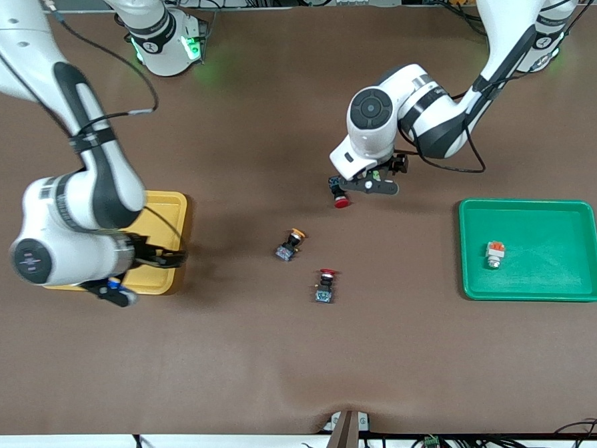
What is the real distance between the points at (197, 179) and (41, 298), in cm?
46.9
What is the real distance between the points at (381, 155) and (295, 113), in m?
0.499
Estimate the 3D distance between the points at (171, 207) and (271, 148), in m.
0.307
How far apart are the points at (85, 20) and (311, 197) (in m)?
0.947
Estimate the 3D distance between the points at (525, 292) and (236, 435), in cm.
73.7
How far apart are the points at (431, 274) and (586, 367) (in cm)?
39.7
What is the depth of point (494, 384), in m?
0.977
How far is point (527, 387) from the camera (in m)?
0.973
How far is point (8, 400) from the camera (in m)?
0.979
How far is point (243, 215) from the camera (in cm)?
112.8
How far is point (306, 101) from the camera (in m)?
1.236
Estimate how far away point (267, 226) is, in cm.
111.7
